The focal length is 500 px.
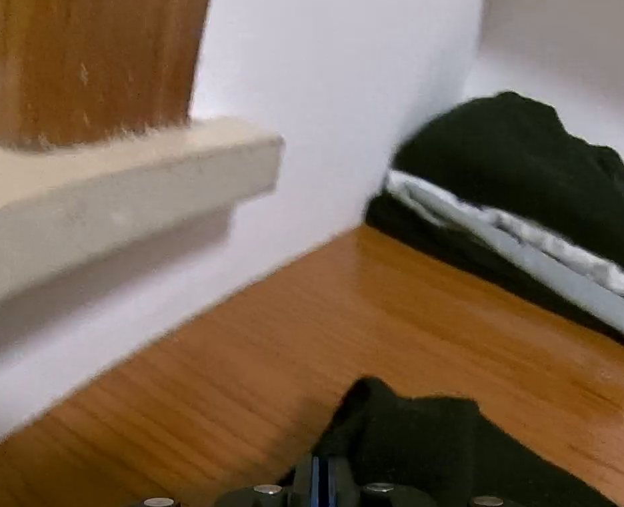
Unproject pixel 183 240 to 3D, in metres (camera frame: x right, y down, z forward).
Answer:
(-0.064, -0.008, 0.245)

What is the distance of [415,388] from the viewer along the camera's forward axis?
0.267m

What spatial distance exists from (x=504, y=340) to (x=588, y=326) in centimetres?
12.8

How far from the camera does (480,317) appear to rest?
14.28 inches

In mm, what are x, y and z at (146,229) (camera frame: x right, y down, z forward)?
(-55, -9, 160)

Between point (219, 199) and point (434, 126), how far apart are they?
350mm

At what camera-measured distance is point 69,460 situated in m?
0.169

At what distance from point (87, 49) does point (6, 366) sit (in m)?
0.118

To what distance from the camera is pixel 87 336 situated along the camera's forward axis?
7.96 inches

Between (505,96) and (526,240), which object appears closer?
(526,240)

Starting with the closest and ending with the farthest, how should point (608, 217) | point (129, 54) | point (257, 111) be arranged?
point (129, 54) → point (257, 111) → point (608, 217)

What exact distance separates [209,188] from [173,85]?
1.67 inches

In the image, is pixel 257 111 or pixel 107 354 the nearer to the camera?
pixel 107 354

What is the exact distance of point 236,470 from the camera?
18.8cm

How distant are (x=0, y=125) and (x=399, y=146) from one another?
41.5 centimetres

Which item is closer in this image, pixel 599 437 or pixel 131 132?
pixel 131 132

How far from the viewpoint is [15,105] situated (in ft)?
0.431

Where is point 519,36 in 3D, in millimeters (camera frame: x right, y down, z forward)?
(289, -323, 627)

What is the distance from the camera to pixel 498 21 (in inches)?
24.88

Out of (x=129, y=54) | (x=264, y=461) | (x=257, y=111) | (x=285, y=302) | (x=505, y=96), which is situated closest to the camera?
(x=129, y=54)

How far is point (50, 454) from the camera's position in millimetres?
169

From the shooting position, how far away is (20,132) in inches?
5.31

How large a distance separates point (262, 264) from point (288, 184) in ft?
0.185
